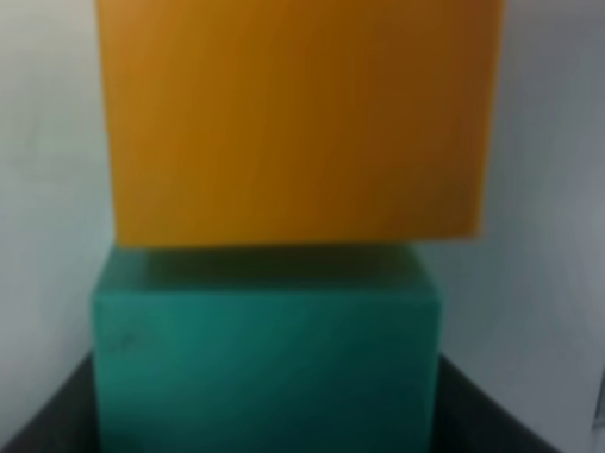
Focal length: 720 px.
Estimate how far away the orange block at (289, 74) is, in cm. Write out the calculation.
True size ≈ 4.1 cm
Endpoints: (104, 74), (494, 74)
Size in pixels = 494 - 104 = 390 px
Depth = focal length × true size / size in pixels = 720 × 4.1 / 390 = 7.6 cm
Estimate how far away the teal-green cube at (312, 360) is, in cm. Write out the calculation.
True size ≈ 4.2 cm
Endpoints: (95, 360), (436, 360)
Size in pixels = 436 - 95 = 341 px
Depth = focal length × true size / size in pixels = 720 × 4.2 / 341 = 8.9 cm
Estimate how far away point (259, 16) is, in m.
0.073
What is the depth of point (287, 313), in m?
0.088
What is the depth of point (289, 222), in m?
0.081
